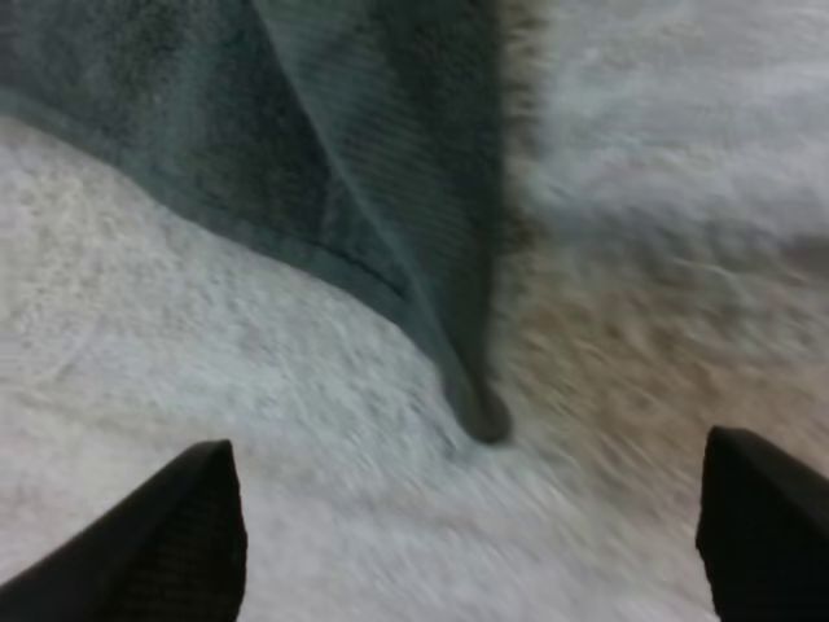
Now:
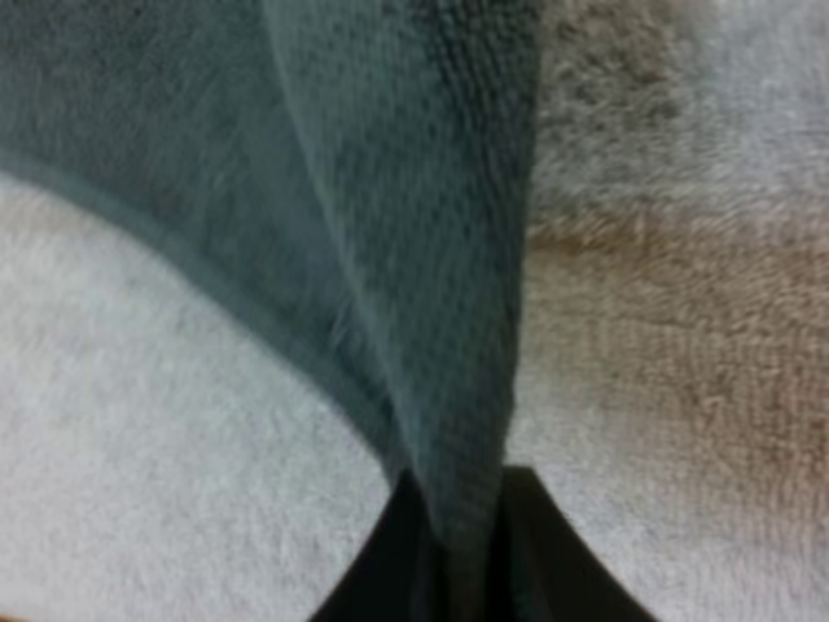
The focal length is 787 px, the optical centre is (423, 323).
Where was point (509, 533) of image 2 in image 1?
on the gripper
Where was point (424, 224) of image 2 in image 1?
moved
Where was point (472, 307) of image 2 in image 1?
moved
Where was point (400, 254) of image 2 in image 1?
moved
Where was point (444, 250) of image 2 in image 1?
moved
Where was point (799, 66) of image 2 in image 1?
out of view
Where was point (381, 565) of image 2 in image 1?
on the gripper
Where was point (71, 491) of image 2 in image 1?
out of view
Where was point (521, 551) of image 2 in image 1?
on the gripper
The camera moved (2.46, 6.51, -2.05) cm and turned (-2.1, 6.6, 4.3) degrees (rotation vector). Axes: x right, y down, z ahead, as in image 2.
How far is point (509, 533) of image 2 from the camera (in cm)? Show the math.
Match in image 1: it moves with the camera, so can't triangulate
Depth ≈ 7.1 cm
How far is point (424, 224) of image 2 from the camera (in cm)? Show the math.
Match in image 1: it moved, so can't triangulate
Depth ≈ 9.2 cm
